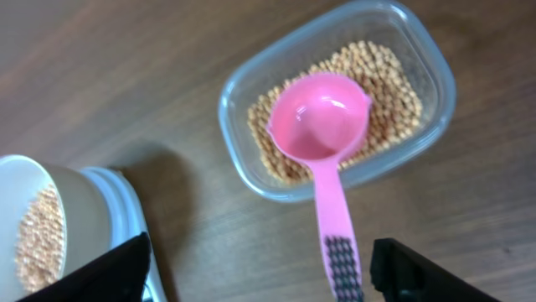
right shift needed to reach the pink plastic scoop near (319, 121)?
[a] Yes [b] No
a
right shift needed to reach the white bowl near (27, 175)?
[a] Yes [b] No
b
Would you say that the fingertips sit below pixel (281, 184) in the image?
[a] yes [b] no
a
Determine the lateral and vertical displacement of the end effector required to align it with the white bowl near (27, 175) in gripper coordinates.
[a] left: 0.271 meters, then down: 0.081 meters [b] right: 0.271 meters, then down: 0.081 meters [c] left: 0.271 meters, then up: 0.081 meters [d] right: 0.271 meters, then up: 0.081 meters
a
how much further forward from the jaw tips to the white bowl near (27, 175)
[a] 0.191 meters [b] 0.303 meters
a
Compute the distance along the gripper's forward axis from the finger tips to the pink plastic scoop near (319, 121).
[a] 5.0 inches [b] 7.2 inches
a
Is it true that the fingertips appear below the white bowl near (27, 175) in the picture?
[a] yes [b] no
a
